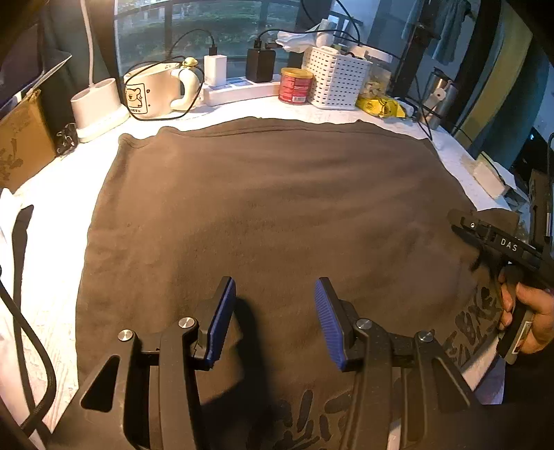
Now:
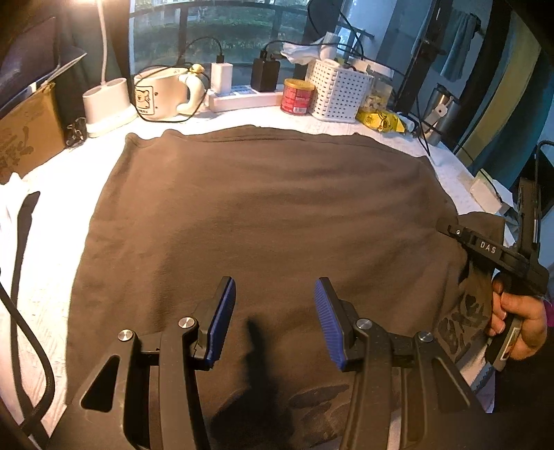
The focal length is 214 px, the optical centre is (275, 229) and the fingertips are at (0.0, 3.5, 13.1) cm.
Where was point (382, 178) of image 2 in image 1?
[390, 166]
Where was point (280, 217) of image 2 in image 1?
[293, 212]
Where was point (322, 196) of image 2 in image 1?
[333, 188]
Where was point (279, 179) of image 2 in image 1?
[288, 172]
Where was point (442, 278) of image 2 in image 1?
[456, 270]
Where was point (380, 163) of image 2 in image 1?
[387, 150]
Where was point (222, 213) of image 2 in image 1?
[230, 210]
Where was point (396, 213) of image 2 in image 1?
[408, 201]
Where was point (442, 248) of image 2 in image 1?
[454, 239]
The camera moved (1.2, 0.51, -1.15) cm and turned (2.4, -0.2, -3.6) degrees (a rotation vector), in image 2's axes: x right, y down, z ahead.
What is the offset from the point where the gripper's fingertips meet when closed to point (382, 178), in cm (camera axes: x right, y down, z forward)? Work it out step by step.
Same point in image 1: (390, 166)
Lens distortion: too large to triangulate
Depth by eye ≈ 26.1 cm
Right of the camera ≈ 14.6 cm
Down from the camera ≈ -6.9 cm
Offset = (right, down, depth) − fingertips = (14.6, -6.9, 26.1) − (0.0, 3.5, 13.1) = (14.6, -10.4, 13.0) cm
Would the fingertips close on that exact spot? no
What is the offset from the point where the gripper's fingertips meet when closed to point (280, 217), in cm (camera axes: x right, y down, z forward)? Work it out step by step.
Same point in image 1: (293, 212)
Lens distortion: small
Without the rotation = (293, 212) rotated by (-2.4, 0.2, 3.6) degrees = (294, 222)
Parallax in x = 294 − 280 = 14 px
Pixels from centre = 294 − 275 = 19 px
Depth = (focal length × move right − pixels from centre × move ahead) / parallax = (214 × 1.2 − 19 × (-1.15)) / 14 = (256.8 − (-21.85)) / 14 = 278.65 / 14 = 19.9 cm
Right of the camera = (x − centre x) × depth / focal length = (280 − 275) × 19.9 / 214 = 0.5 cm
Down from the camera = (y − centre y) × depth / focal length = (217 − 229) × 19.9 / 214 = -1.1 cm
Offset = (right, down, depth) − fingertips = (0.5, -1.1, 19.9) − (0.0, 3.5, 13.1) = (0.5, -4.6, 6.8) cm
Would the fingertips close on that exact spot? no
